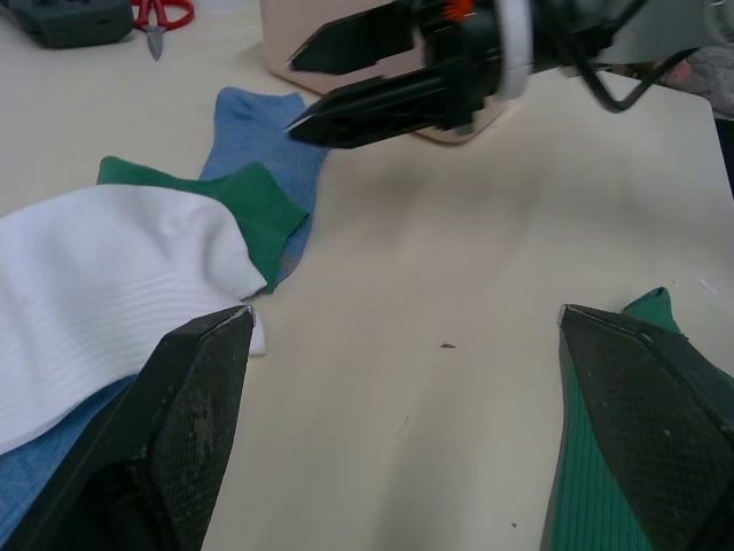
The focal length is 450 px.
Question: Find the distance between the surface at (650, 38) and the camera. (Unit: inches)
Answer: 8.0

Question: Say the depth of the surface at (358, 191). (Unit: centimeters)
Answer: 31.3

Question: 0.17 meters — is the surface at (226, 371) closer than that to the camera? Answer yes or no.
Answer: yes

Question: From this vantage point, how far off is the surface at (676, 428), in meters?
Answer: 0.064

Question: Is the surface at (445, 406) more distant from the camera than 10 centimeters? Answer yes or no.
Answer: yes

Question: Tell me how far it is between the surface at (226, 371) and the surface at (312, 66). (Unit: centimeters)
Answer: 22.2

